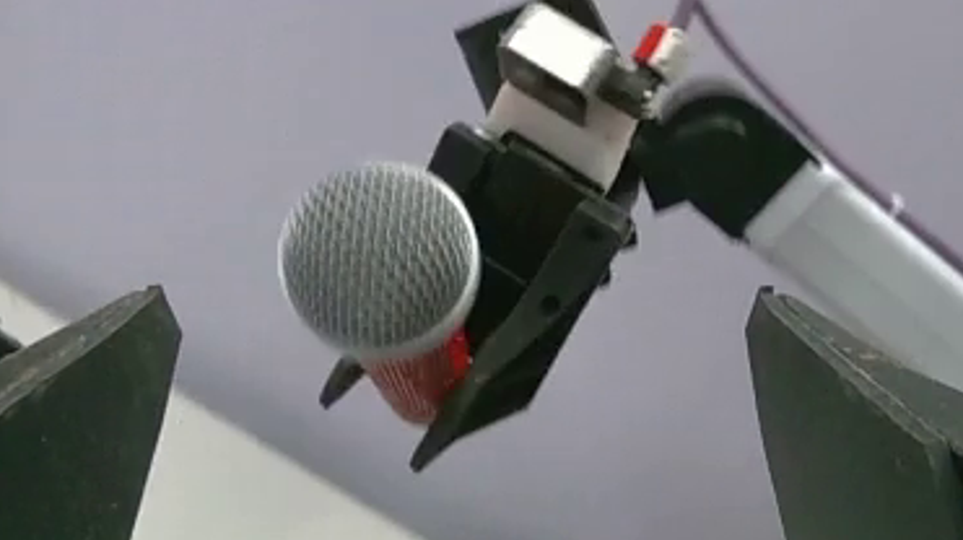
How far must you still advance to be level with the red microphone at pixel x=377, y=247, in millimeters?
71 mm.
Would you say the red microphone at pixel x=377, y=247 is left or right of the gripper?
Left.
